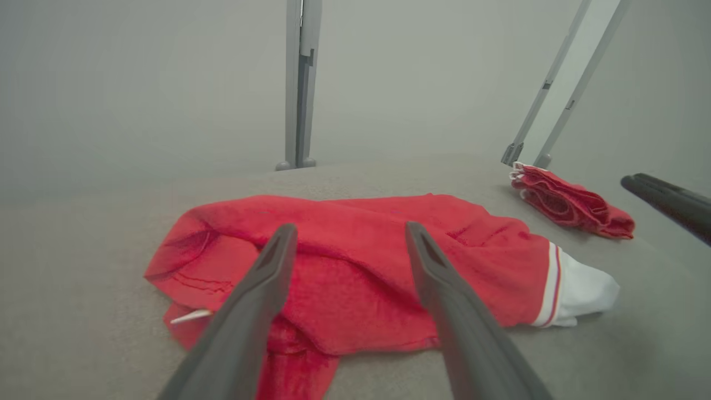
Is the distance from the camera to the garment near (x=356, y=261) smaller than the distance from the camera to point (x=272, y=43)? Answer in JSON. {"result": true}
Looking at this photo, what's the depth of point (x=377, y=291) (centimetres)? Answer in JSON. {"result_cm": 18.9}
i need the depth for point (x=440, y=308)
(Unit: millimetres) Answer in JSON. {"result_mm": 74}
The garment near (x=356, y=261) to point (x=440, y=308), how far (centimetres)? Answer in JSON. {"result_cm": 11.5}
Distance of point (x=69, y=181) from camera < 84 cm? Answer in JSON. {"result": true}
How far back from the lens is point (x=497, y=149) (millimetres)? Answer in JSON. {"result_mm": 1178}
